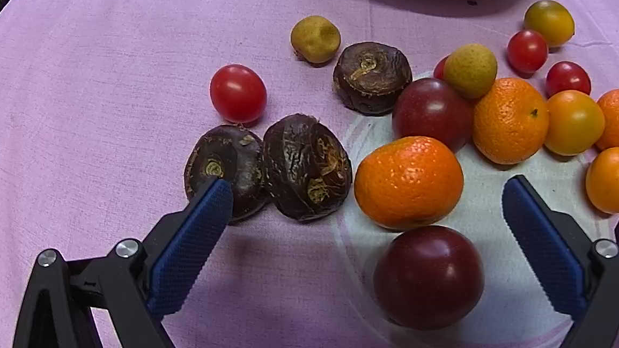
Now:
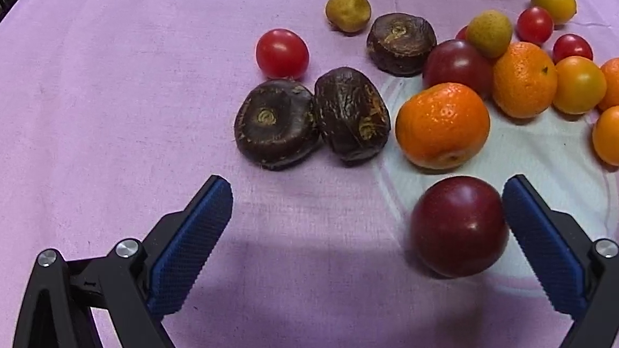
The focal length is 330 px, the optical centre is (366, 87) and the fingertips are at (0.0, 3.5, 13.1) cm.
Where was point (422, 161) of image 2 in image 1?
[383, 224]
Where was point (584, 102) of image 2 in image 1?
[579, 144]
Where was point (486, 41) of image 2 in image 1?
[465, 81]
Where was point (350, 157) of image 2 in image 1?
[301, 219]
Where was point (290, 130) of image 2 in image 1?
[237, 186]
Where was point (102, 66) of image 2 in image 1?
[66, 94]
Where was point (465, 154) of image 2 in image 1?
[433, 217]
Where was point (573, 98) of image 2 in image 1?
[566, 140]
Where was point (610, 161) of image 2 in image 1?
[603, 209]
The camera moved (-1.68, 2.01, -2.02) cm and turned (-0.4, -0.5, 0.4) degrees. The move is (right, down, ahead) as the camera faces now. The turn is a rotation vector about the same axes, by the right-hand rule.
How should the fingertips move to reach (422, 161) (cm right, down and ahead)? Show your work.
Match in image 1: (383, 224)
Lens distortion: too large to triangulate
Depth ≈ 14.1 cm
Right of the camera = (x − centre x) × depth ÷ focal length = (422 − 366) × 14.1 ÷ 330 = 2.4 cm
Down from the camera = (y − centre y) × depth ÷ focal length = (161 − 87) × 14.1 ÷ 330 = 3.2 cm
Offset = (right, down, depth) − fingertips = (2.4, 3.2, 14.1) − (0.0, 3.5, 13.1) = (2.4, -0.3, 1.0) cm
Is that point where the fingertips would close? maybe
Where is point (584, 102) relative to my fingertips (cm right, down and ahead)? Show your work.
Match in image 1: (579, 144)
Lens distortion: too large to triangulate
Depth ≈ 17.3 cm
Right of the camera ≈ 13.6 cm
Down from the camera ≈ 0.9 cm
Offset = (right, down, depth) − fingertips = (13.6, 0.9, 17.3) − (0.0, 3.5, 13.1) = (13.6, -2.6, 4.2) cm
Is that point where the fingertips would close? no
